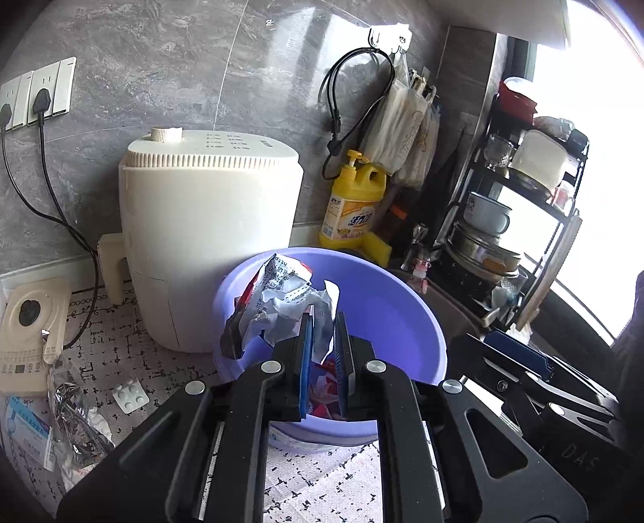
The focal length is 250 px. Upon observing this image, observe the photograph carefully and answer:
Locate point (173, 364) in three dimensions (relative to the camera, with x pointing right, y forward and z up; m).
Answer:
(-0.195, 0.262, -0.141)

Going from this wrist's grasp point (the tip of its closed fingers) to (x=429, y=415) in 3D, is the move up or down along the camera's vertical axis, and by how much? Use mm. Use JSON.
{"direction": "down", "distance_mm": 17}

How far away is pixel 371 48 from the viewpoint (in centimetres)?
39.2

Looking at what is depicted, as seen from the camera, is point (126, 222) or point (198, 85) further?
point (198, 85)

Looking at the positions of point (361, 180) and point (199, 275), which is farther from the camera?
point (361, 180)

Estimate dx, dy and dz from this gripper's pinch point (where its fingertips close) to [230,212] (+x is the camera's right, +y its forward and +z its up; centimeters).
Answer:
(-7.7, 6.9, 7.4)

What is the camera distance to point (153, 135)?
196 mm

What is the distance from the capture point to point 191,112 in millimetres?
304

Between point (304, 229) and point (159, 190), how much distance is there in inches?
17.14

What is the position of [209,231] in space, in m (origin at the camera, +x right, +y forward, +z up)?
(-0.097, 0.199, 0.023)

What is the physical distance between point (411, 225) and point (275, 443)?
2.042ft

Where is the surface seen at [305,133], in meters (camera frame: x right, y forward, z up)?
(-0.032, 0.456, 0.251)

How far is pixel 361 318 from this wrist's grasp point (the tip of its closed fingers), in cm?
16.5

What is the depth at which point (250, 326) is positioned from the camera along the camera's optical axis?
12.8 cm

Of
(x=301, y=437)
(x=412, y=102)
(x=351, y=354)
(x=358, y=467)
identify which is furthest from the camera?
(x=412, y=102)

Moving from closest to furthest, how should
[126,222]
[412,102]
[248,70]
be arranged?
[126,222], [248,70], [412,102]

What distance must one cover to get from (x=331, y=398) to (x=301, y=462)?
0.292ft

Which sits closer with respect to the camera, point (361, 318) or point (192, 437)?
point (192, 437)

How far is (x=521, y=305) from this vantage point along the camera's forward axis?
43.7 cm

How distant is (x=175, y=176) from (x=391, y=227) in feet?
2.057

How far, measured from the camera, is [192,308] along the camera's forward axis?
0.236 meters

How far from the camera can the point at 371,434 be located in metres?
0.113

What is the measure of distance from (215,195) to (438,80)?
0.765 metres

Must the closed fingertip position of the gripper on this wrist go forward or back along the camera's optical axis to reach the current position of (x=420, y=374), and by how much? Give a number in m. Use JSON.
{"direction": "forward", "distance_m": 0.050}

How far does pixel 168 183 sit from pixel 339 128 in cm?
41.5

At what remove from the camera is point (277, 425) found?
11.8 cm

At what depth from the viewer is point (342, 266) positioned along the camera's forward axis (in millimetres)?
272
